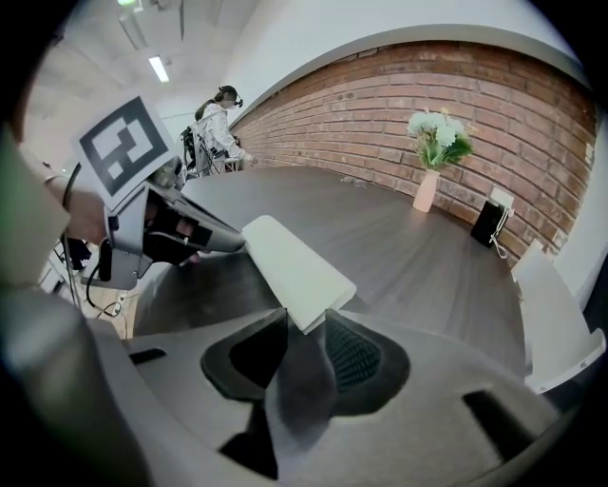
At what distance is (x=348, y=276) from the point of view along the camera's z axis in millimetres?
163

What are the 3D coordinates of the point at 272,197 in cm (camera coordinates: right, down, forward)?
(-9.0, -11.7, 38.4)

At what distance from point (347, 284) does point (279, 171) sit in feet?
2.58

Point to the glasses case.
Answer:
(290, 266)

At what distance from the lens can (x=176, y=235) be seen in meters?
0.11

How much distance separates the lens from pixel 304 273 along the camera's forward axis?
12.4cm

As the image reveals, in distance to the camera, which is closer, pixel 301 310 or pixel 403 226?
pixel 301 310

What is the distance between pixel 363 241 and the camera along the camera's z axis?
0.23 meters

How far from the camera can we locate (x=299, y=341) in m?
0.10

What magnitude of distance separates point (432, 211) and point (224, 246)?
1.920 feet

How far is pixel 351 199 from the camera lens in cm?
39.9

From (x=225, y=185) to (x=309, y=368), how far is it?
0.61 meters

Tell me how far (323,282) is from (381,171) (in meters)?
0.68

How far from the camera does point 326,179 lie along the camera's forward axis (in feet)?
2.03

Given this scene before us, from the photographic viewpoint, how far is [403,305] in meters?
0.13

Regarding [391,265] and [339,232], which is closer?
[391,265]

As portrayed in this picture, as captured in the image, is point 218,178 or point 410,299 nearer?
point 410,299

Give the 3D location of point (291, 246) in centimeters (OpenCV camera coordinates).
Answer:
(-1.4, 0.8, 15.2)
